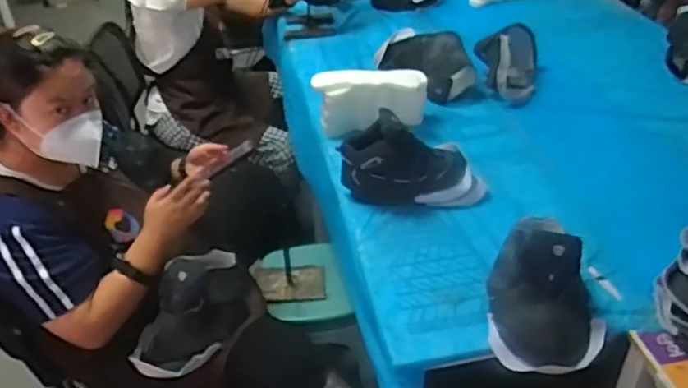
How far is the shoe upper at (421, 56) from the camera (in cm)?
176.8
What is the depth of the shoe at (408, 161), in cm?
139.5
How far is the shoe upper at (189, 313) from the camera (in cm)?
133.8
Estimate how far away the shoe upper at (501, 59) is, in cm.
177.0
